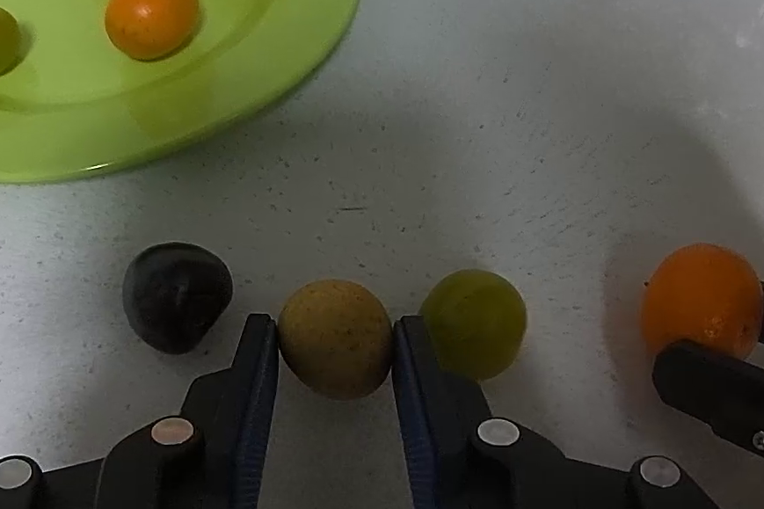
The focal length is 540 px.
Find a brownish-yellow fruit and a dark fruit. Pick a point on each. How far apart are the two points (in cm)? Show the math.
Brownish-yellow fruit: pixel (332, 359), depth: about 10.8 cm
Dark fruit: pixel (176, 295), depth: about 12.1 cm
Difference across the image: about 3.8 cm
Depth difference = 12.1 - 10.8 = 1.3 cm
Distance = sqrt(difference across the image^2 + depth difference^2) = sqrt(3.8^2 + 1.3^2) = 4.0 cm
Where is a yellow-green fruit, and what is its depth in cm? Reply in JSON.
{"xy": [473, 324], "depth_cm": 12.3}
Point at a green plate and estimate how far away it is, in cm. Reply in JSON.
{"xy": [252, 90], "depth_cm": 16.1}
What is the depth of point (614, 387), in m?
0.137
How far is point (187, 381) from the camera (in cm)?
13.0
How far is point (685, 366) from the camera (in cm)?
10.7
